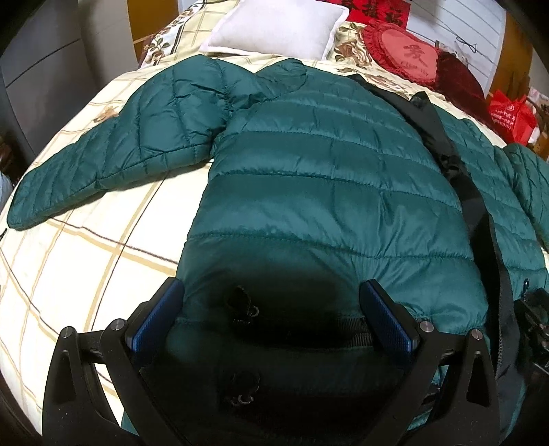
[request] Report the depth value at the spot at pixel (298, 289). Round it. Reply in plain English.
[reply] The camera sees the spot at pixel (298, 289) at a depth of 9 centimeters.
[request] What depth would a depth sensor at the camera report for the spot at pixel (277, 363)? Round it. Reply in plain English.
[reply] The spot at pixel (277, 363) appears at a camera distance of 8 centimeters.
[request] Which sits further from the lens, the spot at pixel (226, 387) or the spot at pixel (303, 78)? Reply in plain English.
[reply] When the spot at pixel (303, 78) and the spot at pixel (226, 387) are compared by camera distance, the farther is the spot at pixel (303, 78).
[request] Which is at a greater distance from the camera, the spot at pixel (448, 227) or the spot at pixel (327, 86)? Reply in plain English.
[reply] When the spot at pixel (448, 227) and the spot at pixel (327, 86) are compared by camera distance, the farther is the spot at pixel (327, 86).
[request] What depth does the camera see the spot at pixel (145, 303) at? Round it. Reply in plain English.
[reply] The spot at pixel (145, 303) is at a depth of 7 centimeters.
